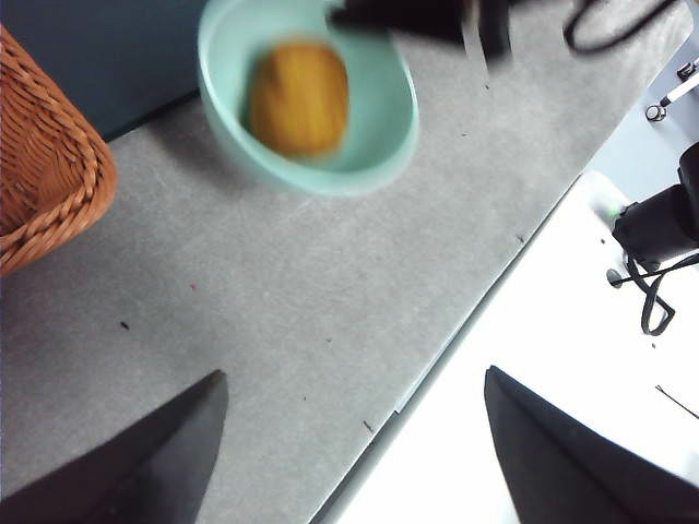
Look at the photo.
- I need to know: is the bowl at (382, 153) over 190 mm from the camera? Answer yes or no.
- yes
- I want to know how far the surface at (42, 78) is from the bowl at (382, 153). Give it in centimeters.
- 19 cm
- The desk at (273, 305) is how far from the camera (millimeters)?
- 319 mm
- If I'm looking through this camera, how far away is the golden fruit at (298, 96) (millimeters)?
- 297 mm
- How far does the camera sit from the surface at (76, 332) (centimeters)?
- 27 cm
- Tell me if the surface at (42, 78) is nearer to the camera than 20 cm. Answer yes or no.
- no
